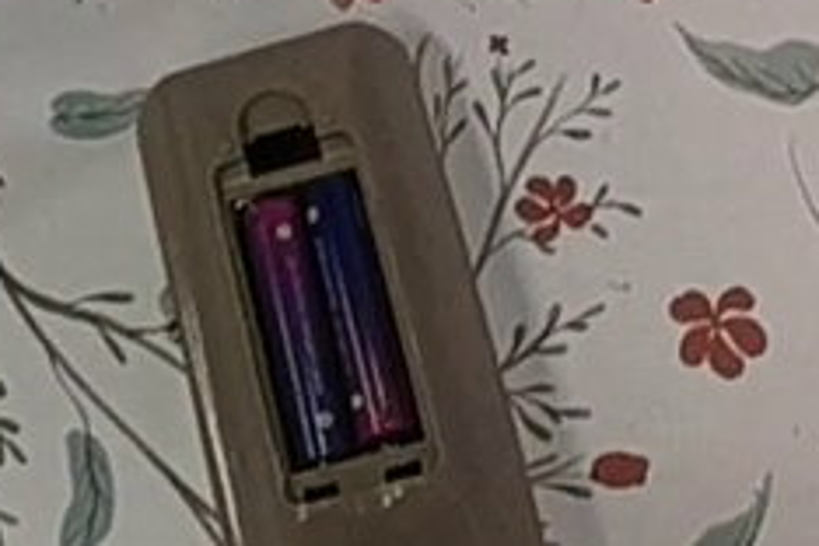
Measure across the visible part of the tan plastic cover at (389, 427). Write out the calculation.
Real size ≈ 4.6 cm
Edge pixels: (216, 470), (505, 400)
Size in pixels = √((505 - 216)² + (470 - 400)²) = 297 px
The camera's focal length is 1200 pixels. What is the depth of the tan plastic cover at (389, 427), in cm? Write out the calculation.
Depth = focal length × real size / size in pixels = 1200 × 4.6 / 297 = 18.6 cm
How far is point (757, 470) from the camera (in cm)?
18.3
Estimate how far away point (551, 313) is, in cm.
19.8
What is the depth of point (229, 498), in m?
0.18
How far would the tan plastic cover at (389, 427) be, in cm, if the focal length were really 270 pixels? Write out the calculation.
Depth = focal length × real size / size in pixels = 270 × 4.6 / 297 = 4.2 cm
